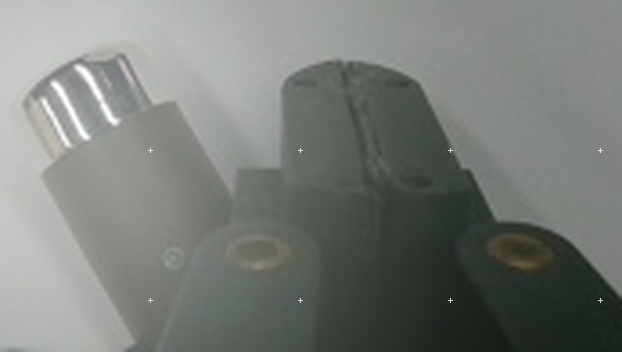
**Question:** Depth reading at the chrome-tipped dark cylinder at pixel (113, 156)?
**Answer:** Its depth is about 0.085 m.

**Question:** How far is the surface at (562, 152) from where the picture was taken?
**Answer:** The depth is 0.119 m.

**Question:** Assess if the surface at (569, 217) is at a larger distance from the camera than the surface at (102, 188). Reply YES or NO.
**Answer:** YES

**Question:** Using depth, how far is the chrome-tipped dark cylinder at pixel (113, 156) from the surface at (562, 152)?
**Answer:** Somewhere around 0.068 m.

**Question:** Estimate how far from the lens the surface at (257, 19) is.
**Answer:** The surface at (257, 19) sits about 0.115 m away.

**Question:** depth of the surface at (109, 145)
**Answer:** It's about 0.086 m away.

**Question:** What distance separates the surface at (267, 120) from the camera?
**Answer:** It's about 0.112 m away.

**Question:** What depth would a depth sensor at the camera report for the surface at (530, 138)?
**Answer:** Depth: 0.119 m.

